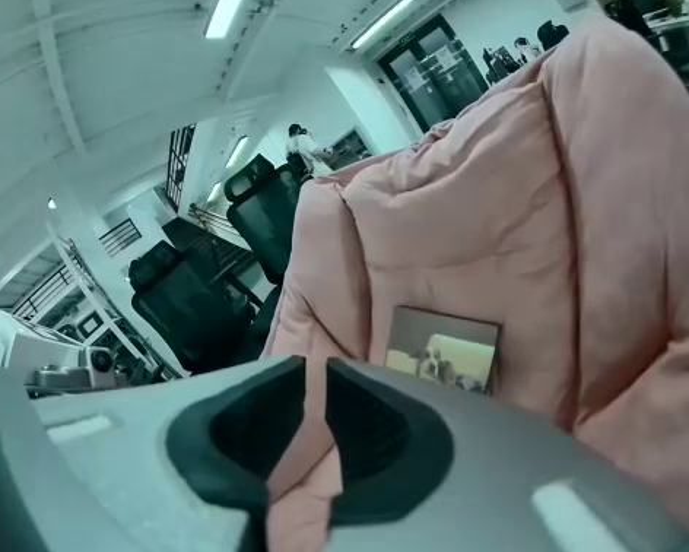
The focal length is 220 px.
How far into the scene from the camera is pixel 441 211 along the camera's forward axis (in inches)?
11.54

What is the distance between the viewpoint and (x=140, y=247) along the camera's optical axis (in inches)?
148.59

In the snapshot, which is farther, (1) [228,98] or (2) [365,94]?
(2) [365,94]

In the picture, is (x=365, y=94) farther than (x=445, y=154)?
Yes

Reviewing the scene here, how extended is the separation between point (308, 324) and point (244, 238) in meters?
1.077

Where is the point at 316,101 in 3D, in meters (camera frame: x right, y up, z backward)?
(-0.402, 2.877, -2.983)

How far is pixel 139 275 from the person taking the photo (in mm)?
986

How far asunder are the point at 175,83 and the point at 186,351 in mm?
3014

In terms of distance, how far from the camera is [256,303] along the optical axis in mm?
1179

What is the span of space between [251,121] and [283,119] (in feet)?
3.030

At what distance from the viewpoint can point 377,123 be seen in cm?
325.0

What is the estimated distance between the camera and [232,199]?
1.197 m

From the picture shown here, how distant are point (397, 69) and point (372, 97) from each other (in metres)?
1.506

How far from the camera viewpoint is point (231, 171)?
4494 mm

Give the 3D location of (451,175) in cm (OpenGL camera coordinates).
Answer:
(14.5, 12.9, -26.5)

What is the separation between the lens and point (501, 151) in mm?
215

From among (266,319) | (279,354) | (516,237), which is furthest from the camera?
(266,319)

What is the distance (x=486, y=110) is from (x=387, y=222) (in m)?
0.222

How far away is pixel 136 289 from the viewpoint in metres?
0.974

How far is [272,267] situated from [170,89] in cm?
275.1

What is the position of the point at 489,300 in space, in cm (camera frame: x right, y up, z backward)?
(20.7, -3.7, -29.4)

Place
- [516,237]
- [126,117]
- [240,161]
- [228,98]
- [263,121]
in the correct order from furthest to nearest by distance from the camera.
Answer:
[240,161] > [263,121] > [228,98] > [126,117] > [516,237]

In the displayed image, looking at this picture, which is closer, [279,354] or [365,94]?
[279,354]
